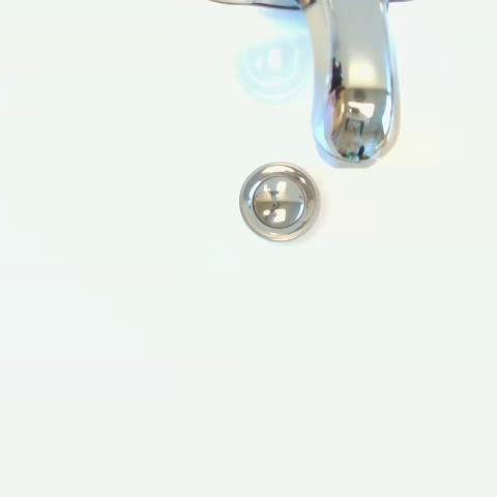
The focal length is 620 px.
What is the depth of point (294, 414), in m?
0.476
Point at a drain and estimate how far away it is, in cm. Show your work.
Position in the image: (281, 200)
Endpoints: (279, 164), (279, 240)
Apparent size = 240 − 164 = 76 px
True size ≈ 6.2 cm
Depth = focal length × true size / apparent size = 620 × 6.2 / 76 = 50.6 cm
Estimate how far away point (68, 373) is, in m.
0.495
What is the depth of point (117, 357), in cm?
49.3
